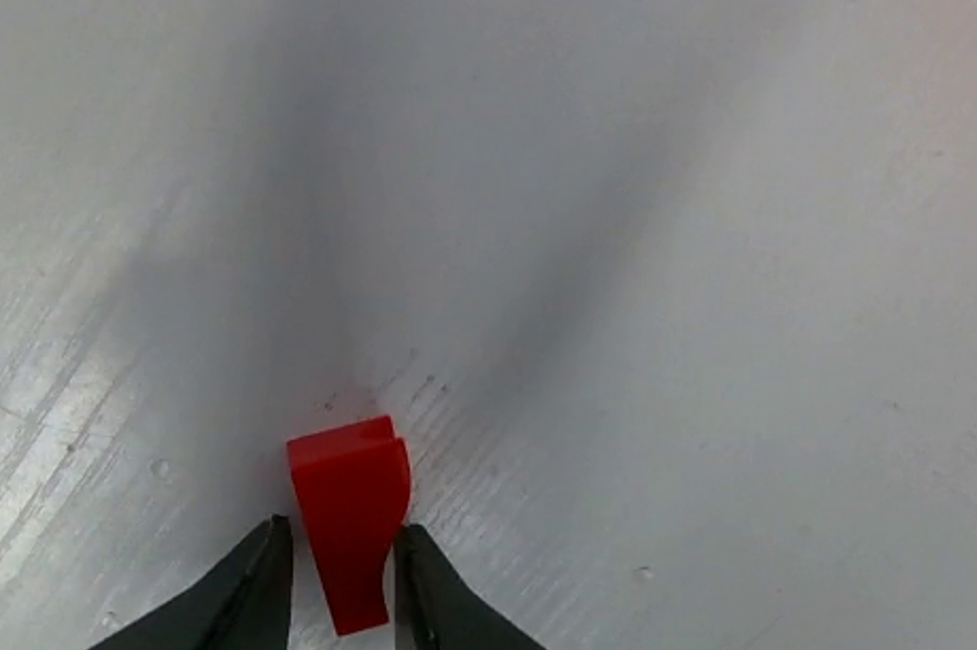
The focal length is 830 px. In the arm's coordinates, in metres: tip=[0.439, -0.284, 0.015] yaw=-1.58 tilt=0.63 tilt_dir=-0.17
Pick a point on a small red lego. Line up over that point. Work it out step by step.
Small red lego: at (349, 508)
Going straight down, the gripper lands at: (340, 537)
Offset right in the picture ~ 0.001 m
Offset up in the picture ~ 0.007 m
Picture right, in the arm's axes = (cos(yaw), sin(yaw)) = (cos(-1.58), sin(-1.58)) = (-0.009, -1.000)
Picture up, in the arm's axes = (-sin(yaw), cos(yaw)) = (1.000, -0.009)
Move = offset right * picture right + offset up * picture up = 0.001 * (-0.009, -1.000) + 0.007 * (1.000, -0.009) = (0.007, -0.001) m
Target = tip + move = (0.439, -0.284) + (0.007, -0.001) = (0.446, -0.285) m
Distance to move = sqrt(0.007**2 + (-0.001)**2) = 0.007 m
Already lined up (within 0.02 m)? 0.007 < 0.02, so yes
